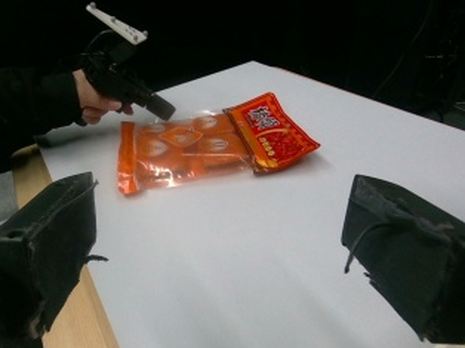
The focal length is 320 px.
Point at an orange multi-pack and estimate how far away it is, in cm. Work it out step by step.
Location: (175, 151)
Edge pixels: (118, 163), (298, 126)
Size in pixels = √((298 - 118)² + (163 - 126)²) = 184 px
Physical size ≈ 25.3 cm
Distance = focal length · physical size / size in pixels = 320 · 25.3 / 184 = 44.0 cm
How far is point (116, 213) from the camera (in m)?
0.373
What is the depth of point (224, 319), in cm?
25.8
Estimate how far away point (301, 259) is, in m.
0.295
